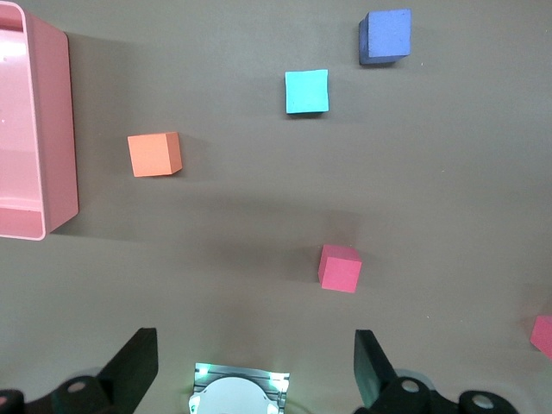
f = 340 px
Prompt: Suppose the block @ <156, 155> gets towed away from the light sky-blue foam cube @ <305, 86>. Which side of the block @ <156, 155> is at the back, left or right?
Response: right

Prompt: For a viewer looking at a mirror reflection of this photo, which item sits on the left-hand side, the light sky-blue foam cube @ <305, 86> or the block @ <156, 155>?
Response: the light sky-blue foam cube

